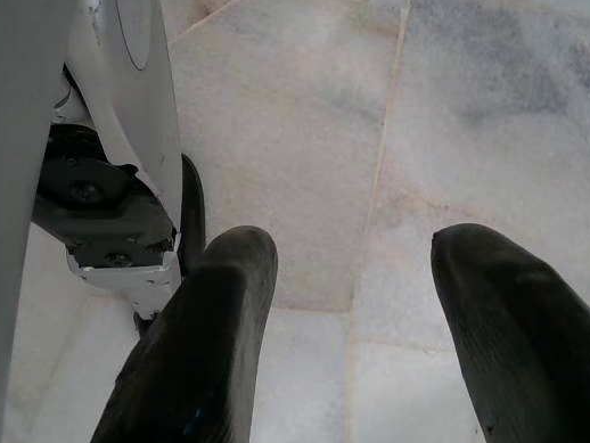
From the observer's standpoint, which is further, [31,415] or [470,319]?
[31,415]

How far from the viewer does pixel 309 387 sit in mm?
524

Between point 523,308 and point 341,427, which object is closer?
point 523,308

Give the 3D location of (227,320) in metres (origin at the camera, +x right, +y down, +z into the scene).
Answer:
(-0.009, 0.014, 0.064)

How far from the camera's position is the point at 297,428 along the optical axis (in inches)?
20.70

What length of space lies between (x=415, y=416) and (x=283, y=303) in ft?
0.684

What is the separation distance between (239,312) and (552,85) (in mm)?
588

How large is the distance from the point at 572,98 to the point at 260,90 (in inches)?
14.33

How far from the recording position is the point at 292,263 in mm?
518

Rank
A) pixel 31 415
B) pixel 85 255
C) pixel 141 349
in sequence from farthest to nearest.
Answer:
pixel 31 415, pixel 85 255, pixel 141 349

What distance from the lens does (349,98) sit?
517 millimetres

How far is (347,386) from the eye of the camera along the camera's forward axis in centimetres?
53.2

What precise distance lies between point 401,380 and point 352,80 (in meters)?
0.351

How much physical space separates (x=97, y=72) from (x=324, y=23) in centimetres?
42.3

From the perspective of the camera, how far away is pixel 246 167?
1.665ft

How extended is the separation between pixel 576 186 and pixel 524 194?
6.5 centimetres

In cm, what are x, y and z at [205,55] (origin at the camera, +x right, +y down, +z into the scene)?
(-9.7, -18.1, 49.0)

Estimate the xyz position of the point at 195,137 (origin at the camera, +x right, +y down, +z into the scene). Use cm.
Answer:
(-10.9, -9.3, 49.6)

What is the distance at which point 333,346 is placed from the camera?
1.728 ft

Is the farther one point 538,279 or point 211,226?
point 211,226

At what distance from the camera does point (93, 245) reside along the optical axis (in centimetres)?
24.3

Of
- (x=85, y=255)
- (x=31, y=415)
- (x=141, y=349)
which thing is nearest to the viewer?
(x=141, y=349)

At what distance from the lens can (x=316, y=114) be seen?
515mm
